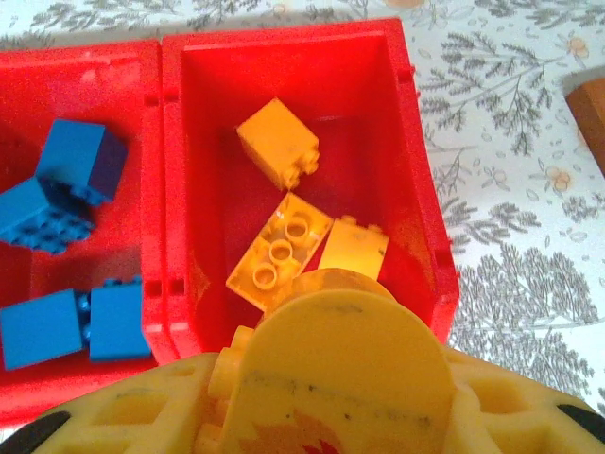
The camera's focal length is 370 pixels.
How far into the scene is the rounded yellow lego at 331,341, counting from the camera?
2.6 inches or so.
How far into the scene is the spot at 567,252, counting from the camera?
9.3 inches or so.
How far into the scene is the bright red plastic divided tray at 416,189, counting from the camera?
6.4 inches or so.
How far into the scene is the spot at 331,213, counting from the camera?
9.4 inches or so.
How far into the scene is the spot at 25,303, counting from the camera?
7.6 inches or so.
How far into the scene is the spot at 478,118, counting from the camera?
10.1 inches or so.
